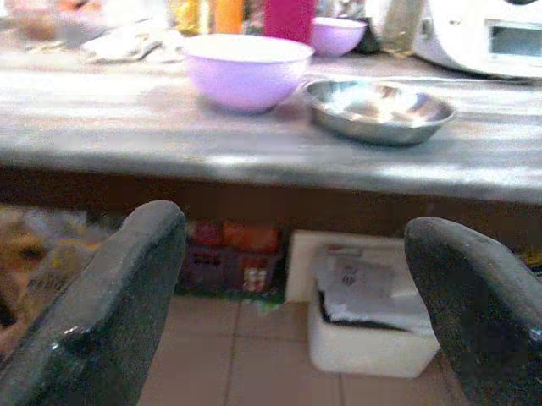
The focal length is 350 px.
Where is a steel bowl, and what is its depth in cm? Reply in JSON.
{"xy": [373, 112], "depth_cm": 38.7}
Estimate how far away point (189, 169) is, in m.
0.287
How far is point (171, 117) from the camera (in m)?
0.346
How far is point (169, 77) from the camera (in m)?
0.463
